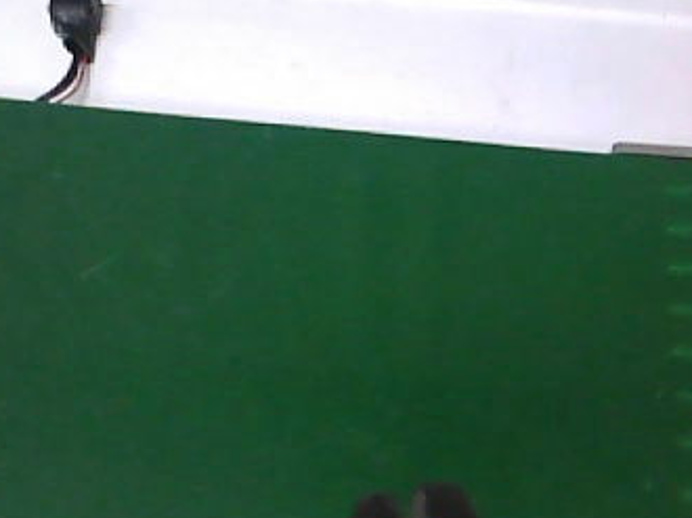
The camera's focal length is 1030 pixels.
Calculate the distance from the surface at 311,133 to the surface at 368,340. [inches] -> around 3.2 in
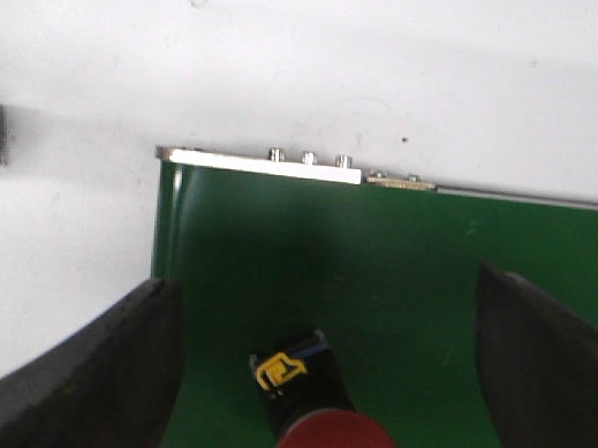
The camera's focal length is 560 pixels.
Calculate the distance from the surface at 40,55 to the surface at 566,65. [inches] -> around 10.6 in
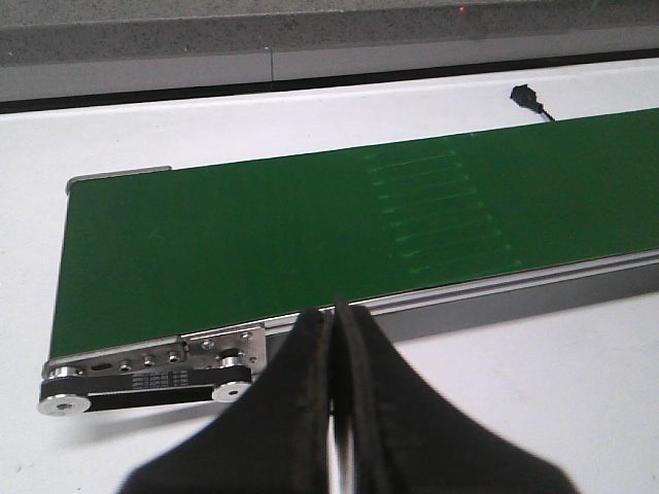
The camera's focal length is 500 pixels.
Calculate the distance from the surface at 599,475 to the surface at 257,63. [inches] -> around 19.2 in
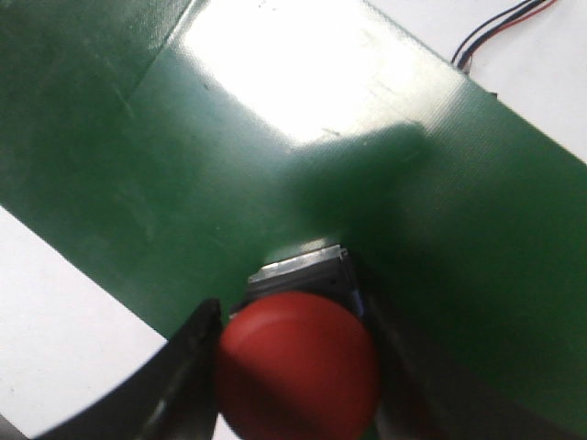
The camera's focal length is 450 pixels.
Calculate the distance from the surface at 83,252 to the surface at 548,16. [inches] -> around 9.3 in
